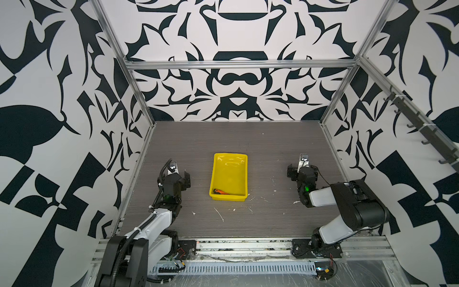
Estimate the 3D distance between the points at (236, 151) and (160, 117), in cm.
59.4
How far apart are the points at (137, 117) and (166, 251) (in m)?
0.80
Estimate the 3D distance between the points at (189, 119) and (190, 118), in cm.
1.5
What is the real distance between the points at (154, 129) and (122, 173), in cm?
38.7
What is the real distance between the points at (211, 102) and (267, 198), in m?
0.67
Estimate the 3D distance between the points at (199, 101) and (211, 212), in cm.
67.2
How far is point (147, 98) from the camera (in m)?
1.16
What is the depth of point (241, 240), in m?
0.79
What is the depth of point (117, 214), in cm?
89.8
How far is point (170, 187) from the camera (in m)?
0.66
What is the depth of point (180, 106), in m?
1.19
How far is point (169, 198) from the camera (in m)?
0.68
